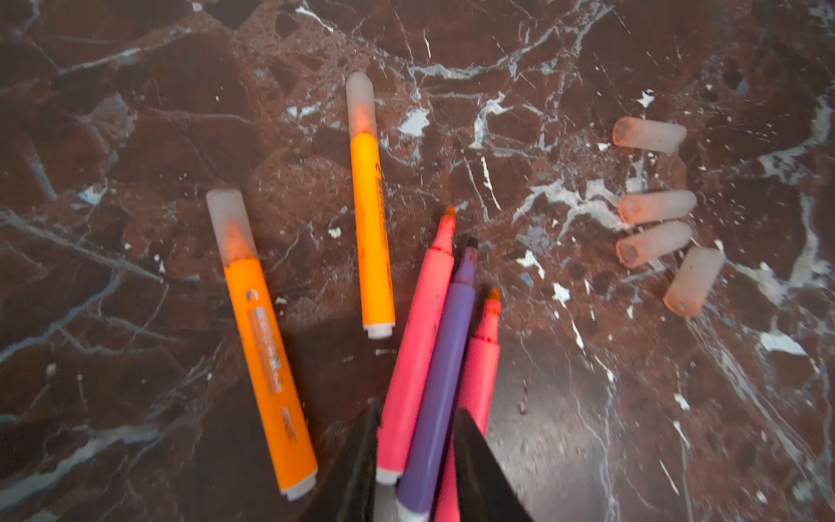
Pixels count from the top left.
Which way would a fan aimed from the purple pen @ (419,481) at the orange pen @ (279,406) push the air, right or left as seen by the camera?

left

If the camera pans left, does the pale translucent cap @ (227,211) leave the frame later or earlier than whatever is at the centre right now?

later

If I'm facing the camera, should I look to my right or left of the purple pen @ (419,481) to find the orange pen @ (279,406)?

right

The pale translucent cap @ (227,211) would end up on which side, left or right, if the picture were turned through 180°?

right

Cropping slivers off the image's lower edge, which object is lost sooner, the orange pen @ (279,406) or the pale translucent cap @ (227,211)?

the orange pen

